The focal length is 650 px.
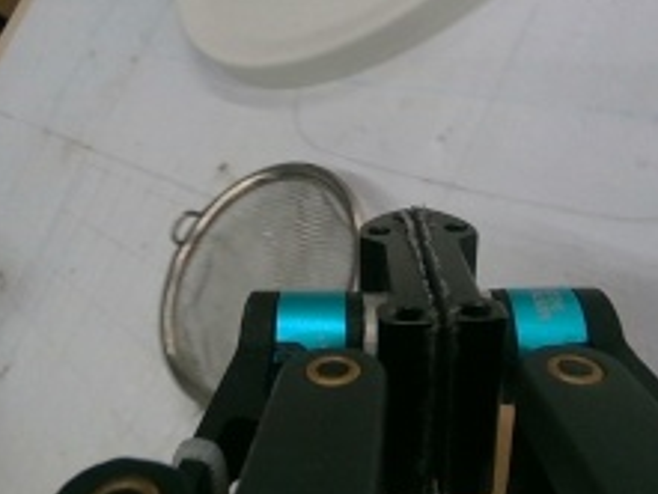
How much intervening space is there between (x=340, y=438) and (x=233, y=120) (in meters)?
0.190

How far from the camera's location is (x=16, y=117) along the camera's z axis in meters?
0.380

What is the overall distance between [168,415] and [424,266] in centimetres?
14.0

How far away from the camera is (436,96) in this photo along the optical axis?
0.176 meters

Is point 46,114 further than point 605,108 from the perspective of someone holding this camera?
Yes

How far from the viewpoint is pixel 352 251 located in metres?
0.170

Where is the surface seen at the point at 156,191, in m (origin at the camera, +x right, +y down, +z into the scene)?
(-0.066, -0.021, 0.251)

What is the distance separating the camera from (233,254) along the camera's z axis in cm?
20.2

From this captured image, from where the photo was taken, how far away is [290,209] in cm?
19.1

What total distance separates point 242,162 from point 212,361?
0.230ft

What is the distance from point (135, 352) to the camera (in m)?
0.221

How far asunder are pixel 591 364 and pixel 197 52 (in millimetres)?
238

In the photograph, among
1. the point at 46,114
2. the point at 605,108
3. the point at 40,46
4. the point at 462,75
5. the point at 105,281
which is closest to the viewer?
the point at 605,108

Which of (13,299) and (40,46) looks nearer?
(13,299)

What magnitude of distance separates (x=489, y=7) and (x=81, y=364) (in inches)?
7.27

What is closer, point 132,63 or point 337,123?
point 337,123

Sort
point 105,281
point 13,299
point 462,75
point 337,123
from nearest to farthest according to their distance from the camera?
point 462,75
point 337,123
point 105,281
point 13,299

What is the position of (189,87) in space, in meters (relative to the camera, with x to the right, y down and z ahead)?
(-0.057, -0.065, 0.264)

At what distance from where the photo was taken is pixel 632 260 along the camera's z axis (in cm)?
12.6

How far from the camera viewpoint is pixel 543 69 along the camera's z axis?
15.6 centimetres

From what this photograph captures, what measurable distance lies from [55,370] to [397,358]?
0.696ft

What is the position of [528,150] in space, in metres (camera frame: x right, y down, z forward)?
(0.047, -0.023, 0.151)

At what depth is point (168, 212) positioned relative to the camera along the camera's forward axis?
240 millimetres
